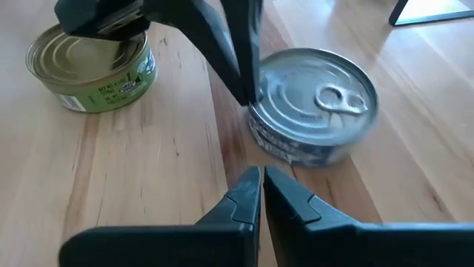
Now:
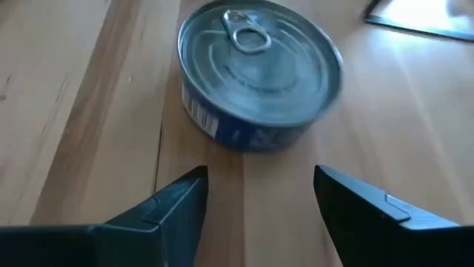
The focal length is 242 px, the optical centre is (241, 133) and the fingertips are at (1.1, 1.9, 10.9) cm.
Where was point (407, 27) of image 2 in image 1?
[428, 20]
